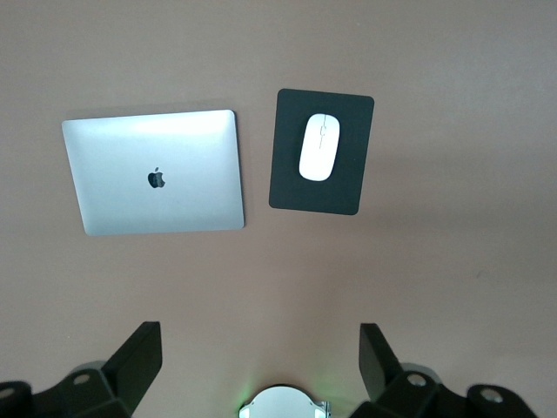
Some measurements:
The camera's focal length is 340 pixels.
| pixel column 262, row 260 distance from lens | 65.2 cm |
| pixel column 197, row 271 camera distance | 66.1 cm |
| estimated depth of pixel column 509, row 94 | 56.3 cm |
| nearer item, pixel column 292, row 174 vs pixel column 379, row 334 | pixel column 379, row 334 |
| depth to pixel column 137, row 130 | 58.4 cm |
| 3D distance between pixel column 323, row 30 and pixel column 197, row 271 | 48.6 cm |
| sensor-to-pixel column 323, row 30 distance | 54.4 cm |
